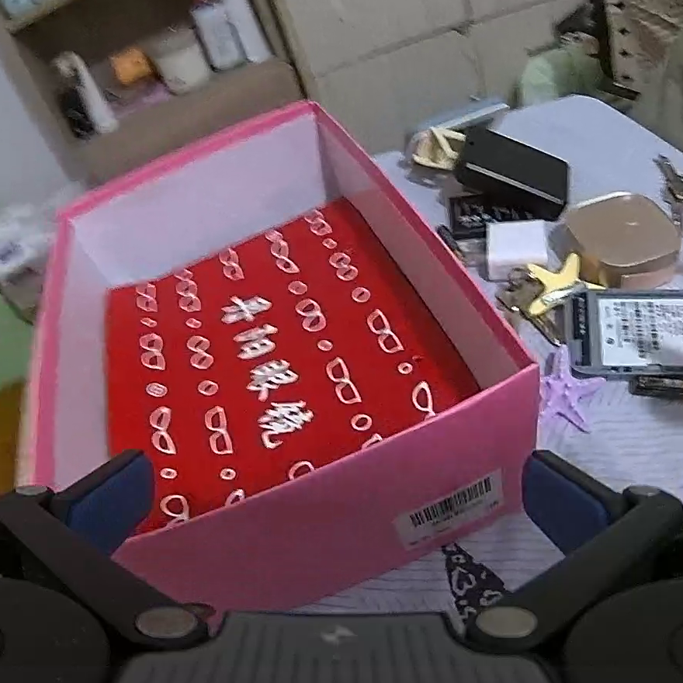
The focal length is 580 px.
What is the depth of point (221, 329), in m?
0.386
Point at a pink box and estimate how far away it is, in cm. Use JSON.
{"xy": [340, 525], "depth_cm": 22.1}
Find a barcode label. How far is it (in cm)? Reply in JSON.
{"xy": [477, 500], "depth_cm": 24.6}
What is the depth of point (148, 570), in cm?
20.3
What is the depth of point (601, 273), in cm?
34.5
